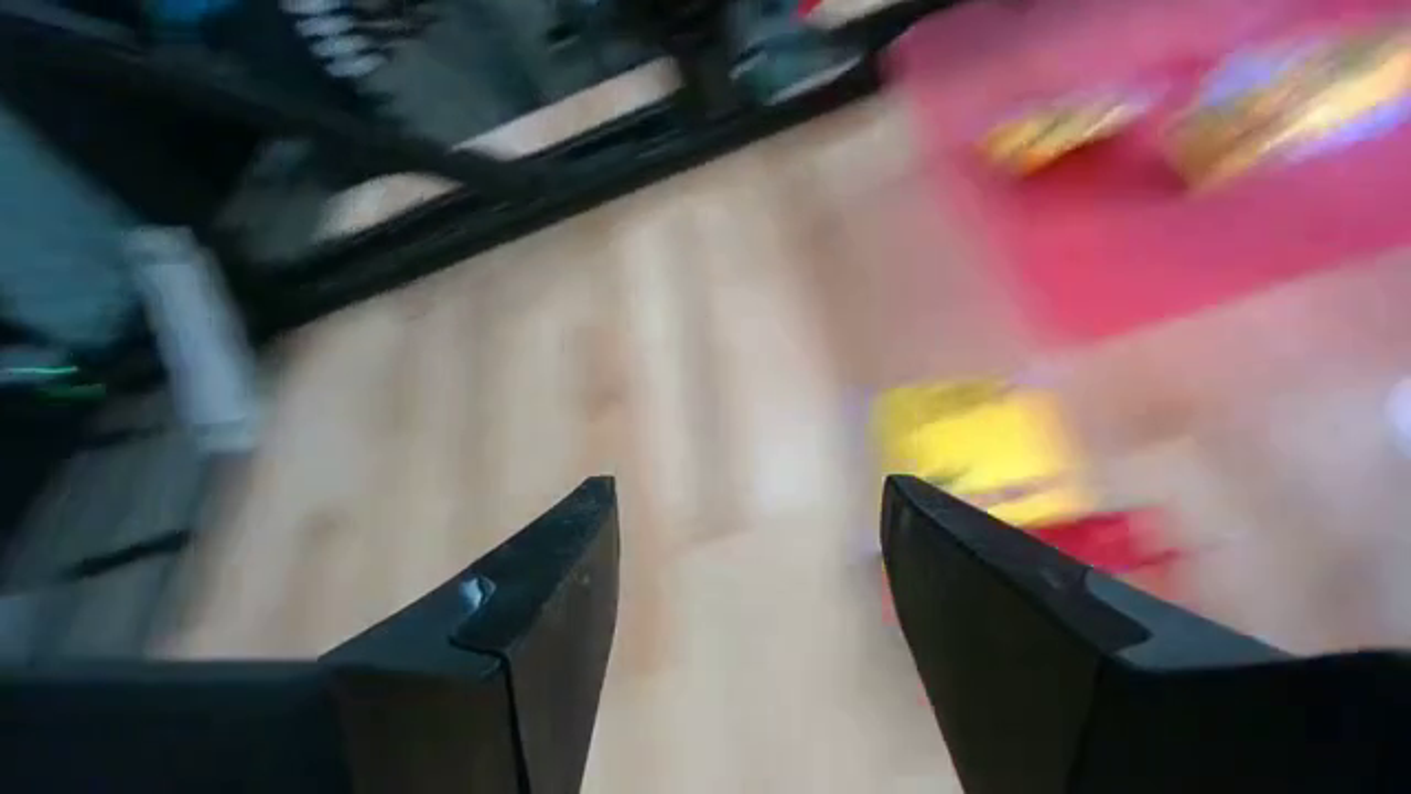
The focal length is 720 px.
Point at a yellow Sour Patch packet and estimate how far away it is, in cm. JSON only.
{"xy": [966, 433], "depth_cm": 26.6}
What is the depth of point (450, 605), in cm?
6.6
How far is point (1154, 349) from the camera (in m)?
0.281
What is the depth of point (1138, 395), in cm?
27.2
